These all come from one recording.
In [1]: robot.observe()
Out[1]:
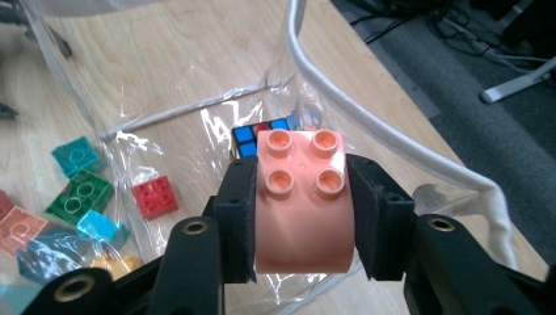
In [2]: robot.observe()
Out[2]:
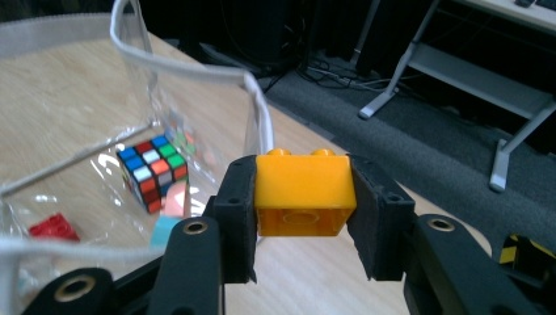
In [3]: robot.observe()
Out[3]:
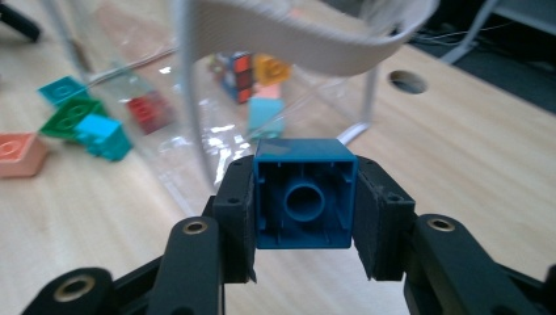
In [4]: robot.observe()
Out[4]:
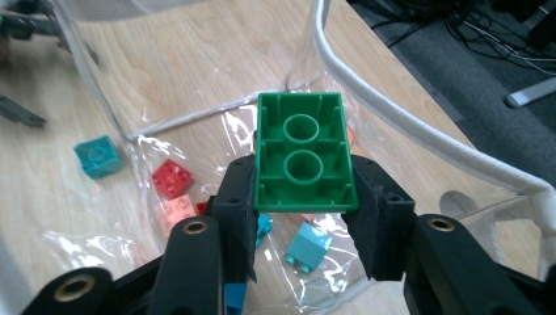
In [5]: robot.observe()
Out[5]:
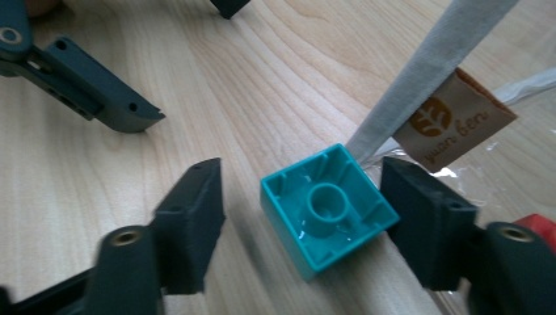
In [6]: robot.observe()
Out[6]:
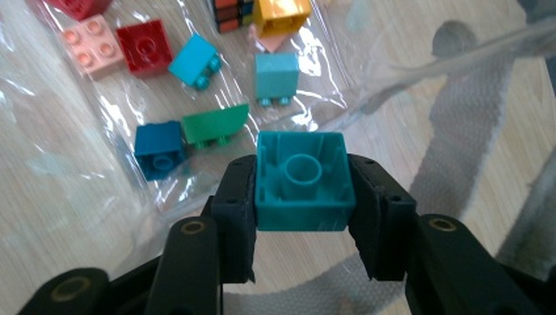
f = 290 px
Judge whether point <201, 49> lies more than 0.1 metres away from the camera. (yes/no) Yes.
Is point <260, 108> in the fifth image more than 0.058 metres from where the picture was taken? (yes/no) Yes.
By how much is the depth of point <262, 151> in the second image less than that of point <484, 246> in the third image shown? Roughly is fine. 0.08 metres.
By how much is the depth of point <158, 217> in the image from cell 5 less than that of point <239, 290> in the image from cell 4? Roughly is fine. 0.18 metres.
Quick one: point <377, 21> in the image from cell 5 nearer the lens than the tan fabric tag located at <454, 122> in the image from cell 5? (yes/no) No.
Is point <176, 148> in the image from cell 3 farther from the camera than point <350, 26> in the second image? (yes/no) No.
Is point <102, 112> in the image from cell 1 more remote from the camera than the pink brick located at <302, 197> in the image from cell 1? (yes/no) Yes.
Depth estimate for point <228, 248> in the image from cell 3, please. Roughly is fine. 0.07 metres.
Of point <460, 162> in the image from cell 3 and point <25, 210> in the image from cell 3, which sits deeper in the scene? Point <460, 162> in the image from cell 3.
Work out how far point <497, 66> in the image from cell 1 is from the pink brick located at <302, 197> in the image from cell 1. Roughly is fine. 1.94 metres.
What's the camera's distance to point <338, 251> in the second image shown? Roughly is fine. 0.34 metres.
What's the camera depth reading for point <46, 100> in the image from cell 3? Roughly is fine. 0.29 metres.
